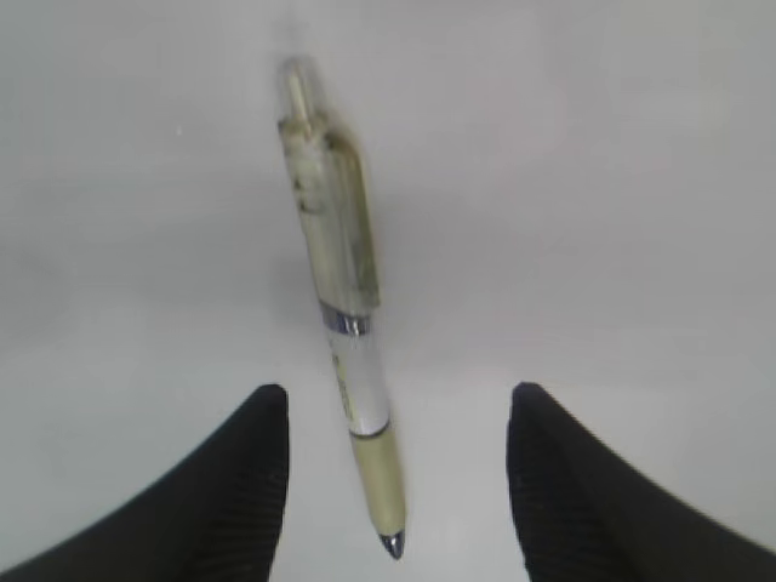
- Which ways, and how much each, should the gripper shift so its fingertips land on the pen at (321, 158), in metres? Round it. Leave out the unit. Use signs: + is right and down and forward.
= [-0.02, -0.05, 0.03]
